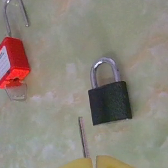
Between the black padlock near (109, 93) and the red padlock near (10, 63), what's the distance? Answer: It's about 13.0 cm.
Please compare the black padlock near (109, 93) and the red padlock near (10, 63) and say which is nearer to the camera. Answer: The black padlock, it seems.
